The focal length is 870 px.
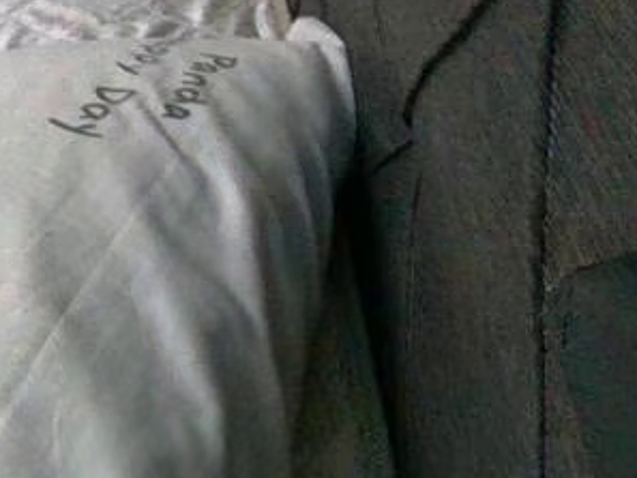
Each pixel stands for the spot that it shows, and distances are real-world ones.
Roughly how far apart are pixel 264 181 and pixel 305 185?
0.115ft

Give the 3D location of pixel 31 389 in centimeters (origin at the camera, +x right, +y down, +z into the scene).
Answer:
(-10.0, 5.3, 29.5)

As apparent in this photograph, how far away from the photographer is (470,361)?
11.71 inches

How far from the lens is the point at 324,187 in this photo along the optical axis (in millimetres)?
480

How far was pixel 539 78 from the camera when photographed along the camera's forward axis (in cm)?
22.2

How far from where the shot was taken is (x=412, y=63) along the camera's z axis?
1.133 ft

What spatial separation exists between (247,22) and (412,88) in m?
0.50

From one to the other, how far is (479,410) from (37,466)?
5.66 inches

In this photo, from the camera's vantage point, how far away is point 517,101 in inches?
9.35

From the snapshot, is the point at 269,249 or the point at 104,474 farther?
the point at 269,249

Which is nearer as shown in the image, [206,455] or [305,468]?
[206,455]

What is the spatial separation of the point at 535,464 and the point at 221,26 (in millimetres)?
638

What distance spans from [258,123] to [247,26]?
0.38m

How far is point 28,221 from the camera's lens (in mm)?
356

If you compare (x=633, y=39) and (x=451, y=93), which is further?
(x=451, y=93)

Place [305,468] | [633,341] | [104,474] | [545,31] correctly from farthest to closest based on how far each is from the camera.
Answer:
[305,468]
[104,474]
[545,31]
[633,341]

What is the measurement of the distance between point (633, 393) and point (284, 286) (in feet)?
1.05

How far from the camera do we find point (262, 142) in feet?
1.46

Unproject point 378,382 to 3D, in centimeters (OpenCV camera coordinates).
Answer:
(3.2, 7.9, 48.9)

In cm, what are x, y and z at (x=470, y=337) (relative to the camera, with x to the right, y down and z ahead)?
(4.9, 3.2, 29.6)

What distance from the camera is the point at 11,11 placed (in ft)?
2.75

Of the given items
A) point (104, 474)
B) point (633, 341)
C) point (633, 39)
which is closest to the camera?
point (633, 341)

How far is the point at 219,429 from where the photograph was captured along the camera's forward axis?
12.93 inches
